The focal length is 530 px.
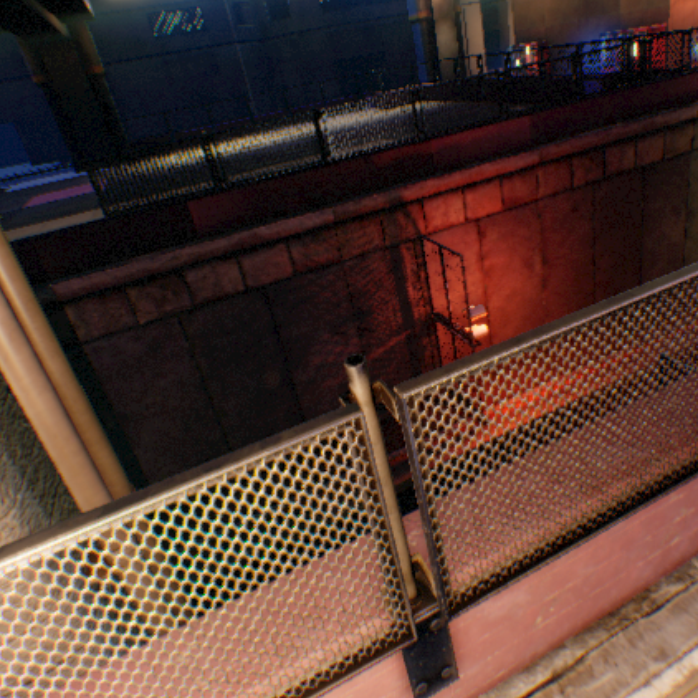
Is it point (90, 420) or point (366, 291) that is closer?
point (90, 420)

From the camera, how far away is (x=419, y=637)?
2532 millimetres

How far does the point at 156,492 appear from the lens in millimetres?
1634

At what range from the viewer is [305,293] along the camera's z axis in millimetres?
13210

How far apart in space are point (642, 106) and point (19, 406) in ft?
55.7

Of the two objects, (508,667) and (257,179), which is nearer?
(508,667)

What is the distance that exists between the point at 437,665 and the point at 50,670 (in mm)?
2741

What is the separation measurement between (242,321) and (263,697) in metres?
11.2

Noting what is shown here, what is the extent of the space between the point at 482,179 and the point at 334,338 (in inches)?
224

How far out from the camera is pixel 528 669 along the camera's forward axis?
3098 millimetres

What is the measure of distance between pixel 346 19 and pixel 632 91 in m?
33.2

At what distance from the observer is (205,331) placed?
42.0ft

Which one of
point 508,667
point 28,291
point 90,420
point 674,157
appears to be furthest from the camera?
point 674,157

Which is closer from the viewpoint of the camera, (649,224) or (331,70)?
(649,224)

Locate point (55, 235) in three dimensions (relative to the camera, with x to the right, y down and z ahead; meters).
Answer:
(-5.86, -2.36, 11.12)

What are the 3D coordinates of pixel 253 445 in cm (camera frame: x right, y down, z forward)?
(-28, 29, 171)

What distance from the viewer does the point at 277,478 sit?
564 inches

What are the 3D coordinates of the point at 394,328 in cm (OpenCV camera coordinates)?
(131, -64, 1451)

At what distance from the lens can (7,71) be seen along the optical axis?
116 ft

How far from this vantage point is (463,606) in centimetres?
235

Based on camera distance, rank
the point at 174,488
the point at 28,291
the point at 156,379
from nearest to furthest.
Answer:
the point at 174,488, the point at 28,291, the point at 156,379

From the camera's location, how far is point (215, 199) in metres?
11.8

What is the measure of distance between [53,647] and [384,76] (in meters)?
47.9
